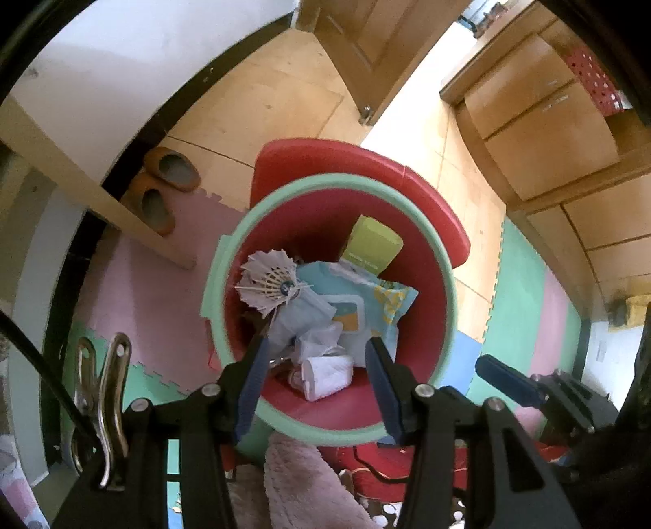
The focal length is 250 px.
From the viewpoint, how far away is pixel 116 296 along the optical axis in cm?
56.2

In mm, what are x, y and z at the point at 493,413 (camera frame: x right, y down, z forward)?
(57, 43, 55)

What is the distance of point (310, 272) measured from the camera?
0.299m

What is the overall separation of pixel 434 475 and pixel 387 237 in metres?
0.236

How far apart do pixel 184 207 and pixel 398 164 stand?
627 mm

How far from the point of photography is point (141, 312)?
0.579 meters

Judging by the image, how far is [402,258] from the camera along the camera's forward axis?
280 millimetres

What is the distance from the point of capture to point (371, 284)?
0.273m

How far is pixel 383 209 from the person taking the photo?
246 millimetres

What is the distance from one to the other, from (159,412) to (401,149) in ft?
3.367

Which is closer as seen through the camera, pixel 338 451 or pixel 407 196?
pixel 407 196

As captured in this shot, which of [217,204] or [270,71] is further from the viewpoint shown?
[270,71]

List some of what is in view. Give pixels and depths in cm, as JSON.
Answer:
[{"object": "red lid", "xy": [354, 156], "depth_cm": 22.5}, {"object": "shuttlecock", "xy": [268, 282], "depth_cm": 24.7}, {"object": "blue wipes packet", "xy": [366, 296], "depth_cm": 29.0}, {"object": "trash bin", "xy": [444, 261], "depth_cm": 24.2}, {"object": "yellow-green box", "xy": [372, 243], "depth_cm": 26.3}, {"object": "foam mat", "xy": [162, 293], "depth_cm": 60.1}]

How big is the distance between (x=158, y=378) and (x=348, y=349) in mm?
593

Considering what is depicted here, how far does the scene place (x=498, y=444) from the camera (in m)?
0.044

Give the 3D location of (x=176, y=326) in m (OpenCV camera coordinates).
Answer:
(-0.380, 0.135, 0.602)

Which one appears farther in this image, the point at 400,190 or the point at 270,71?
the point at 270,71

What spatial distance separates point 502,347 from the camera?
0.858m
